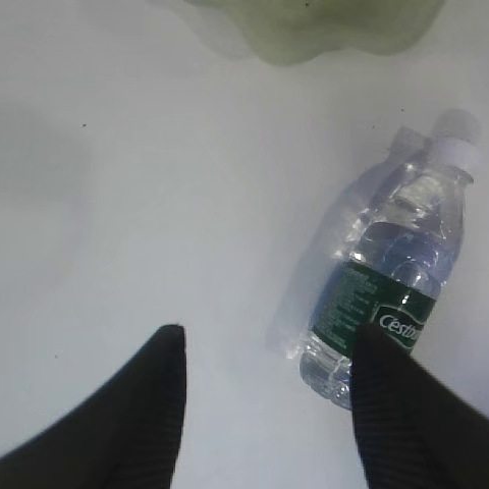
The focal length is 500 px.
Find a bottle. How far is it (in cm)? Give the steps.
Pixel: (393, 274)
Opposite edges: (330, 398), (456, 139)
Size in pixels = sqrt((456 - 330)^2 + (398 - 139)^2) = 288 px
Actual size ≈ 17.5 cm
Depth = focal length * actual size / size in pixels = 500 * 17.5 / 288 = 30.4 cm
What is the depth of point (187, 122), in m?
0.349
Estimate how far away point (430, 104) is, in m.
0.345
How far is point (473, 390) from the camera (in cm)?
35.4
